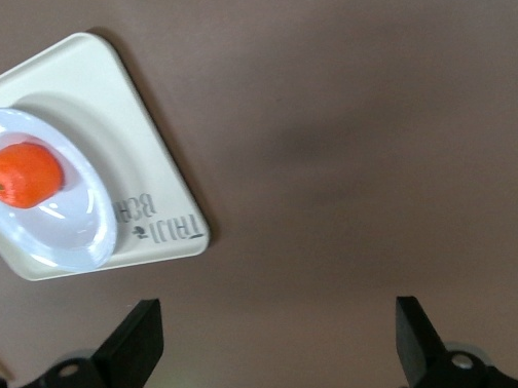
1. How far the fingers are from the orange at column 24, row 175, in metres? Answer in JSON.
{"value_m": 0.407}
